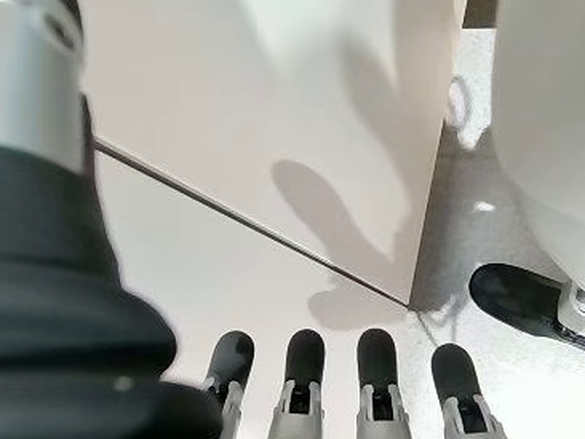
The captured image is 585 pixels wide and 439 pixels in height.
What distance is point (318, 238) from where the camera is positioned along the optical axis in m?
0.301

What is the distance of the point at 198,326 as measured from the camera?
20.6 cm

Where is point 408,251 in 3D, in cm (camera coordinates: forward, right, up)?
(49.6, 11.7, -3.2)

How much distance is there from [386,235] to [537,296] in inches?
8.81

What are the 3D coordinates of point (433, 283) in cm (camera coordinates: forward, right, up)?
(57.7, 16.7, -7.5)

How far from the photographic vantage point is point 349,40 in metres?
0.305

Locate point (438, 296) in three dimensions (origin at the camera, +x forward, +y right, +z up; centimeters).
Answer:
(57.0, 17.1, -8.9)

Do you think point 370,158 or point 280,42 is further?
point 370,158

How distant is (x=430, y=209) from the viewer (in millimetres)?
599

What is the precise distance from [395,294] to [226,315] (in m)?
0.280

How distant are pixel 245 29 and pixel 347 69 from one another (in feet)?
0.369

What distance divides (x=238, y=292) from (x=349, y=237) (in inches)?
5.28

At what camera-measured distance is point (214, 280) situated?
0.694 feet

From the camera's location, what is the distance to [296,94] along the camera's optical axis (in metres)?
0.254

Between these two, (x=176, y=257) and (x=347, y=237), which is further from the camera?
(x=347, y=237)

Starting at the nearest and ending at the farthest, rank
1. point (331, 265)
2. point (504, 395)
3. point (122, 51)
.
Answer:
point (122, 51) < point (331, 265) < point (504, 395)

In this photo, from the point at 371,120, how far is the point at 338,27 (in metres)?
0.086

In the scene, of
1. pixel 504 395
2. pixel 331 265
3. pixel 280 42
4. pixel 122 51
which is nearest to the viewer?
pixel 122 51

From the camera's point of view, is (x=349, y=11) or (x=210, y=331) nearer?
(x=210, y=331)

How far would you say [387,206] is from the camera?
16.41 inches

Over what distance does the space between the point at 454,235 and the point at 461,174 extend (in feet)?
0.249

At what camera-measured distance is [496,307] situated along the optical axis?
54.0 centimetres

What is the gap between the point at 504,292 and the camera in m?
0.540
